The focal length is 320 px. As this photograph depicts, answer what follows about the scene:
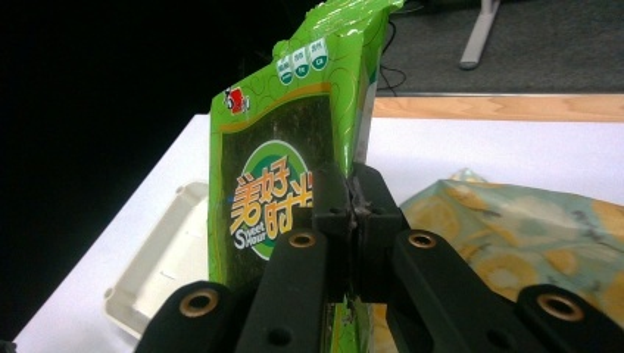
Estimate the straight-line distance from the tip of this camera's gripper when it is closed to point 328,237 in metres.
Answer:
0.035

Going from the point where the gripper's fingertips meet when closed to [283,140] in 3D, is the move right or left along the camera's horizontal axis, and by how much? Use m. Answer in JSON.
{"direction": "left", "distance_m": 0.021}

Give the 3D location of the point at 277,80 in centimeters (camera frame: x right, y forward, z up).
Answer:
(-1.5, 14.3, 4.3)

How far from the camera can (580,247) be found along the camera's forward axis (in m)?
0.208

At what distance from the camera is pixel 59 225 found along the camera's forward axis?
3.139ft

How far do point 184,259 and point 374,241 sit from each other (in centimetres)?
42.2

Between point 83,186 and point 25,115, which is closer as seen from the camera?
point 25,115

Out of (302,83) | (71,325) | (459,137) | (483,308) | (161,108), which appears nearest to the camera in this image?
(483,308)

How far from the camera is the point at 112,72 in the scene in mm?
1076

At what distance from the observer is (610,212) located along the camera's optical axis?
0.188 m

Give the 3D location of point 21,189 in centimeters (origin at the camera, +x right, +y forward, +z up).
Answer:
(-80.5, 88.1, -3.6)

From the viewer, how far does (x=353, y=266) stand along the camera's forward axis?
0.272 ft

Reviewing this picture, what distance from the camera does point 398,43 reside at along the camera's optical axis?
5.446 ft

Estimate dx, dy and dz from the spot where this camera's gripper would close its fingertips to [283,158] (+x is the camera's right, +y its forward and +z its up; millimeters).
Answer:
(-21, 26, 14)

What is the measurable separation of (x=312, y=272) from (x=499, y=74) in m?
1.457

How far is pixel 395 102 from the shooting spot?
1.626 ft

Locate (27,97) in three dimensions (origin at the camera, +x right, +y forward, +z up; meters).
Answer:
(-0.787, 0.880, 0.217)

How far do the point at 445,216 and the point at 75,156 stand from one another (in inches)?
44.65

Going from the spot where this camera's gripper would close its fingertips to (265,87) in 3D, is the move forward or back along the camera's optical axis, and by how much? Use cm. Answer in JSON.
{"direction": "forward", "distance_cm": 4.0}

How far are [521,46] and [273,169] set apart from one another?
153.0 cm

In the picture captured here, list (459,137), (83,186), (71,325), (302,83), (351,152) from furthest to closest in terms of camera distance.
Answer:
(83,186), (71,325), (459,137), (302,83), (351,152)

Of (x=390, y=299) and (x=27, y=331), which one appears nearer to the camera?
(x=390, y=299)

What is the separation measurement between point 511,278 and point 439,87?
1.256 metres

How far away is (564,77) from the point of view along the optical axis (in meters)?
1.122

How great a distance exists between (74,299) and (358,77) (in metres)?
0.576

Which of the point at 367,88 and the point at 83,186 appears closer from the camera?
the point at 367,88

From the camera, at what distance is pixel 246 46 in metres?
1.590
